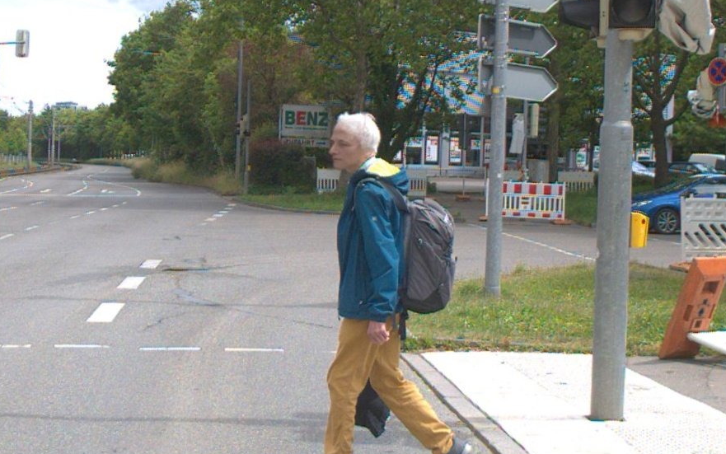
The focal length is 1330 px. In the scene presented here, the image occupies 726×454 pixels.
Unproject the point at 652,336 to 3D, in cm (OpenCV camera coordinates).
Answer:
(246, 89, 1167)

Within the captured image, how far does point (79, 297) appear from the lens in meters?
14.1

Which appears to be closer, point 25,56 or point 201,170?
point 25,56

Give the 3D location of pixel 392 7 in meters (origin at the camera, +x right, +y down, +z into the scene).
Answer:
(0.89, -6.37, 40.38)

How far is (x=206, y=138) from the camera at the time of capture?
230ft

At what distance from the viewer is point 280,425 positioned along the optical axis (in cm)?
789

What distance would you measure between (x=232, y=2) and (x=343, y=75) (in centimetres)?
1185

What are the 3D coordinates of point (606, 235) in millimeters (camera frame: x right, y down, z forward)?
(5556, 175, 31089)

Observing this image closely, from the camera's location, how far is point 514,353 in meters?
10.9

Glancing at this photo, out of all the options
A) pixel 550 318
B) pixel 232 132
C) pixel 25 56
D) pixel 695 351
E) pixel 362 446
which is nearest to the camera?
pixel 362 446

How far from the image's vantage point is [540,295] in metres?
14.7

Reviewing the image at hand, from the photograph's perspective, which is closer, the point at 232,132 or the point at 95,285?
the point at 95,285

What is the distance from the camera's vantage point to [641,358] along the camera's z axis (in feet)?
35.8

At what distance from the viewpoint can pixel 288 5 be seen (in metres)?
46.4

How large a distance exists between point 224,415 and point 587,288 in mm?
7911

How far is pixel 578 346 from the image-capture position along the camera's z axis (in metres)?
11.2

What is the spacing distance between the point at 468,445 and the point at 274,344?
486 centimetres

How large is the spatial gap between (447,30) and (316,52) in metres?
5.95

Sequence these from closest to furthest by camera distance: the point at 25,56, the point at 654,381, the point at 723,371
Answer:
the point at 654,381
the point at 723,371
the point at 25,56

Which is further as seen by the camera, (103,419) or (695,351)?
(695,351)

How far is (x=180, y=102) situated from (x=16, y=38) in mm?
19263

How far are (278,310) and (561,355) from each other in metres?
3.71

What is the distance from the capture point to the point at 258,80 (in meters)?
58.8
